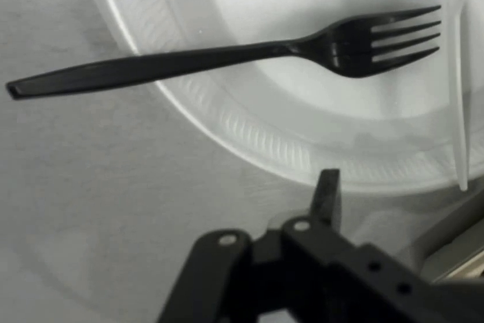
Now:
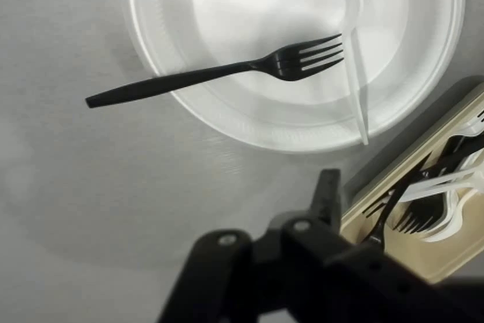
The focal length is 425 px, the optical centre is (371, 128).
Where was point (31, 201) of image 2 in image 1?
out of view
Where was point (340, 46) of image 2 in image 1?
[437, 27]
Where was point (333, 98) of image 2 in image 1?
[417, 112]
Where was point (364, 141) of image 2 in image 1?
[462, 184]
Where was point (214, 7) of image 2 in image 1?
out of view
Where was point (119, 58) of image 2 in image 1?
[84, 27]
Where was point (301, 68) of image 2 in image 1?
[370, 58]
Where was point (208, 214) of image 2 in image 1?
hidden
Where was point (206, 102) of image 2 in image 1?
[215, 105]
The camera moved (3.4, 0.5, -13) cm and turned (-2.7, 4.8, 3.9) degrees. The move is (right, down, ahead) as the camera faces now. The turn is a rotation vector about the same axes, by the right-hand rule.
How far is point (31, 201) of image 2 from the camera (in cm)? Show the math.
Match in image 1: out of view, so can't triangulate
Depth ≈ 36.1 cm
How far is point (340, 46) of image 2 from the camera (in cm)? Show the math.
Match in image 1: (437, 27)
Lens distortion: small
With the camera's turn undone = (437, 27) rotated by (2.7, -4.8, -3.9) degrees = (394, 3)
Parallax in x = 394 - 340 = 54 px
Pixels from centre = 394 - 371 = 23 px
Depth = (focal length · move right - pixels from centre · move ahead) / parallax = (425 · 3.4 - 23 · (-13)) / 54 = (1445 - (-299)) / 54 = 1744 / 54 = 32.3 cm
